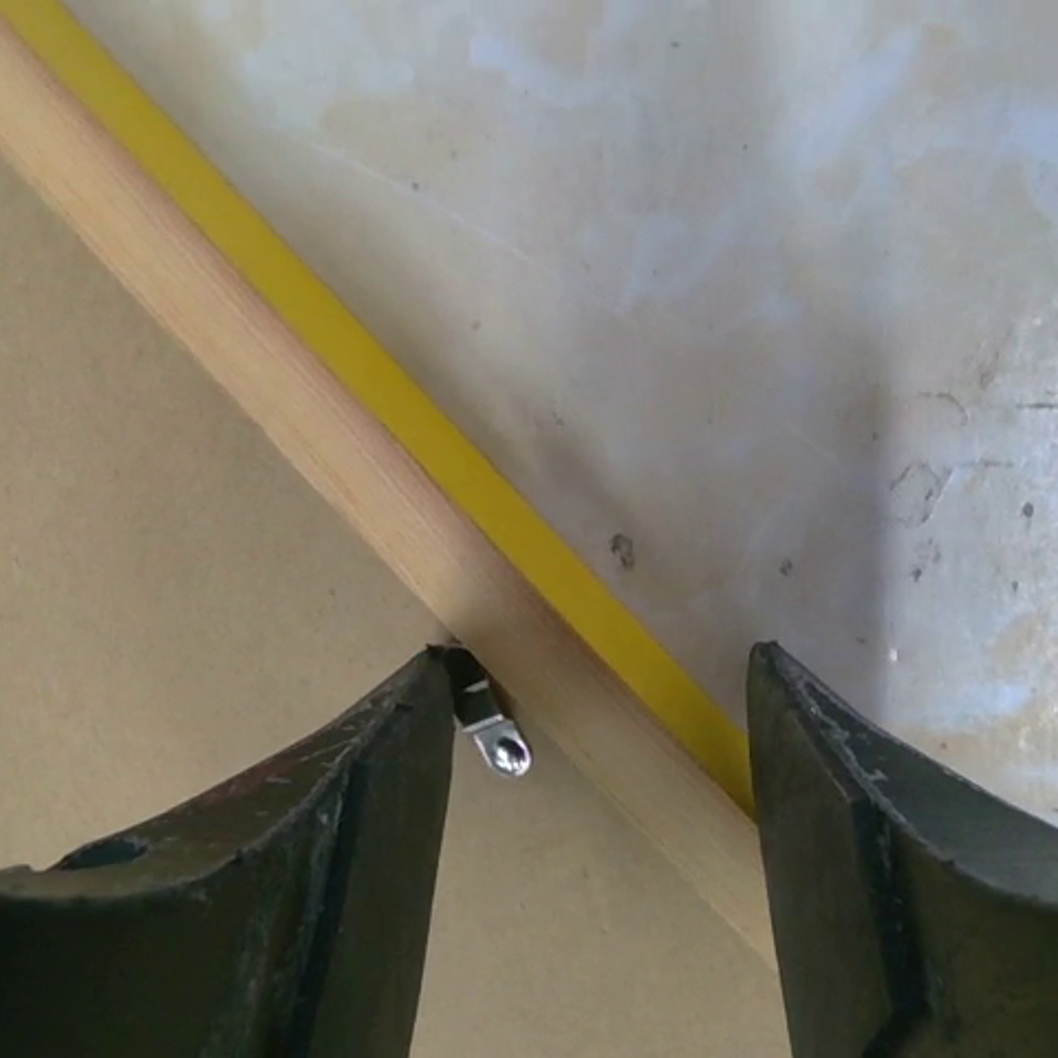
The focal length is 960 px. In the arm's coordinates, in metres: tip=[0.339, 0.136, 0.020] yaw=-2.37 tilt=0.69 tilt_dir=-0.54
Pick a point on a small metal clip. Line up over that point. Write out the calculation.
Small metal clip: pixel (492, 728)
Spot straight below the gripper: (601, 666)
Error right in the image ≈ -0.020 m
Error up in the image ≈ -0.015 m
Image right, in the arm's axes = (cos(yaw), sin(yaw)) = (cos(-2.37), sin(-2.37)) = (-0.717, -0.697)
Image up, in the arm's axes = (-sin(yaw), cos(yaw)) = (0.697, -0.717)
Move = error right * image right + error up * image up = -0.020 * (-0.717, -0.697) + (-0.015) * (0.697, -0.717) = (0.004, 0.025) m
New position = tip + move = (0.339, 0.136) + (0.004, 0.025) = (0.343, 0.161) m
Length of the move = sqrt(0.004^2 + 0.025^2) = 0.025 m
Already lined up (within 0.02 m)? 0.025 >= 0.02, so no
